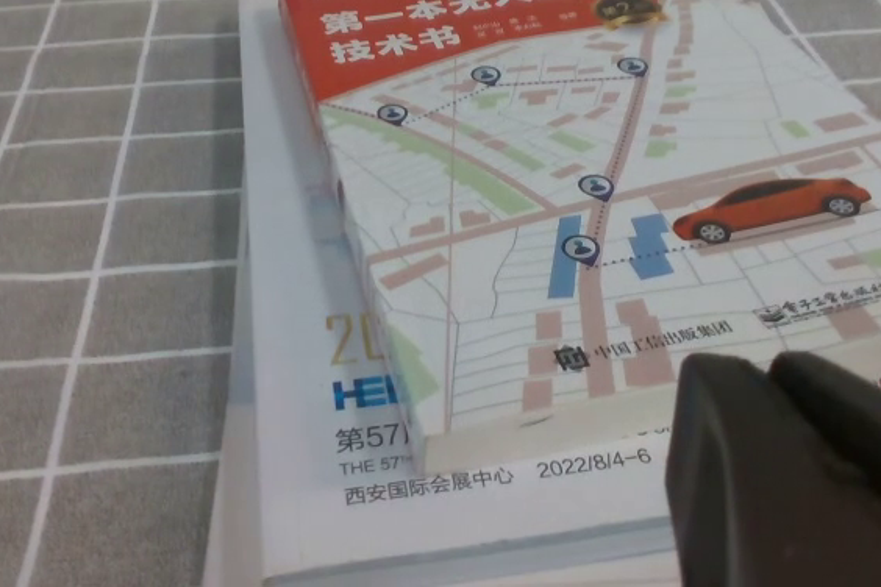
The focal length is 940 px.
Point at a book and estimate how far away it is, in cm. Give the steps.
Position in the image: (600, 180)
Edges: (348, 234), (867, 111)
Size in pixels = √((867 − 348)² + (234 − 111)²) = 533 px
Real size ≈ 17.4 cm
Depth = focal length × real size / size in pixels = 940 × 17.4 / 533 = 30.7 cm
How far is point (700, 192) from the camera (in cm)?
28.5
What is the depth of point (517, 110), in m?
0.324
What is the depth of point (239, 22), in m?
0.428
